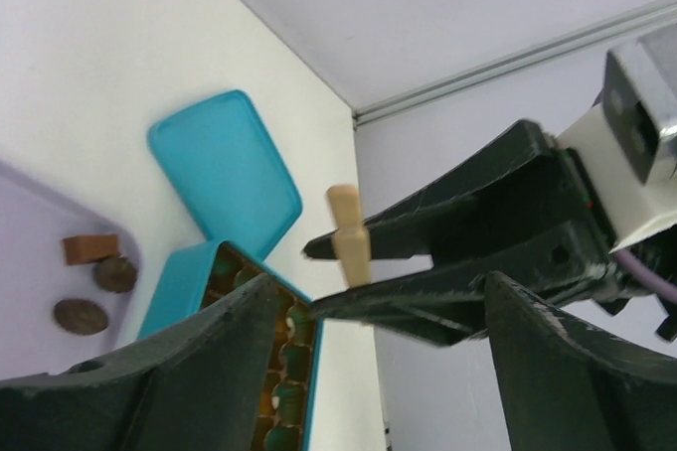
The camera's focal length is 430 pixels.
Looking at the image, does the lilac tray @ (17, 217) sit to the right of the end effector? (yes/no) no
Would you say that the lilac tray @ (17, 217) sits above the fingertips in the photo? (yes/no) yes
